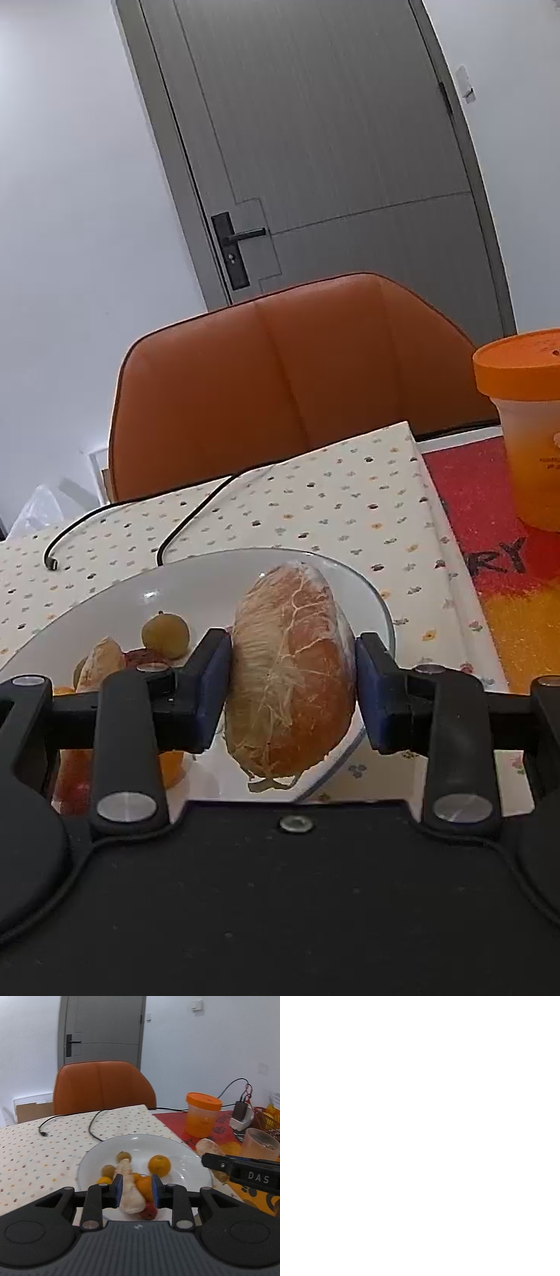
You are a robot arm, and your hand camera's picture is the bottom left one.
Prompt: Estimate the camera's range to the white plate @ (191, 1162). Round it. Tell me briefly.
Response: Measured from the camera, the white plate @ (191, 1162) is 28 cm away.

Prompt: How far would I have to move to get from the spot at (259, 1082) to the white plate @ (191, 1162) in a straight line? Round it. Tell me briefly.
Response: distance from the spot at (259, 1082) to the white plate @ (191, 1162) is roughly 64 cm

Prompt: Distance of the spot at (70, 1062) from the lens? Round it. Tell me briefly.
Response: The z-distance from the camera to the spot at (70, 1062) is 135 cm.

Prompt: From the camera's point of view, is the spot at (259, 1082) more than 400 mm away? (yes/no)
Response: Yes.

